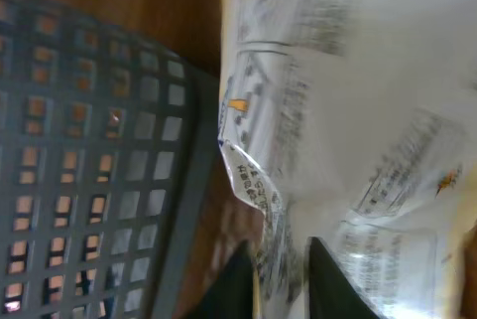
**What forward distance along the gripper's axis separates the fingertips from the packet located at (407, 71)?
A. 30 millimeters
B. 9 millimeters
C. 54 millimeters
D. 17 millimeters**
C

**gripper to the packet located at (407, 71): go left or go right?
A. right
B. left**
A

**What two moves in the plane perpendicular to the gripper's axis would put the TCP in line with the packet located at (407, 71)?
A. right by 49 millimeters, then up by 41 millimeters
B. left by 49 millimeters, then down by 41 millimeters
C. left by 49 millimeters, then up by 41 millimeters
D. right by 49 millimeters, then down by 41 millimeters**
A

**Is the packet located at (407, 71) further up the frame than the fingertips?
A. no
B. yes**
B

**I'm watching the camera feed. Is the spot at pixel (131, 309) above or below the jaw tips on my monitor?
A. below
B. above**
A

